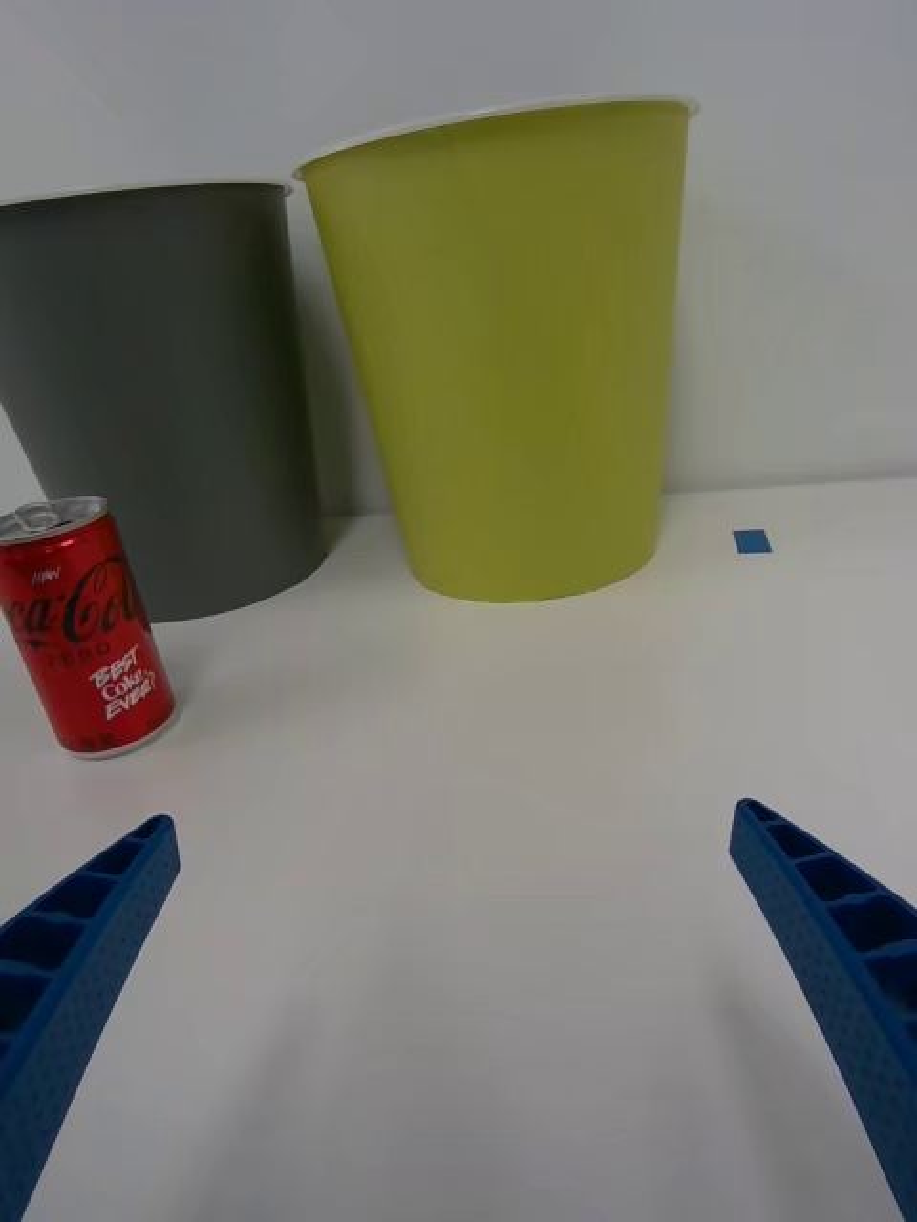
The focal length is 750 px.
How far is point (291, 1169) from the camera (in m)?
0.168
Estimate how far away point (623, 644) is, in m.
0.362
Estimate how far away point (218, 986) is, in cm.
21.5
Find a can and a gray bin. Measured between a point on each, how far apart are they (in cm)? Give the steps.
Can: pixel (83, 627), depth ≈ 30.1 cm
Gray bin: pixel (180, 384), depth ≈ 39.4 cm
Difference in the image plane ≈ 12.7 cm
Depth difference = 39.4 − 30.1 = 9.3 cm
Distance = √(difference in the image plane² + depth difference²) = √(12.7² + 9.3²) = 15.7 cm
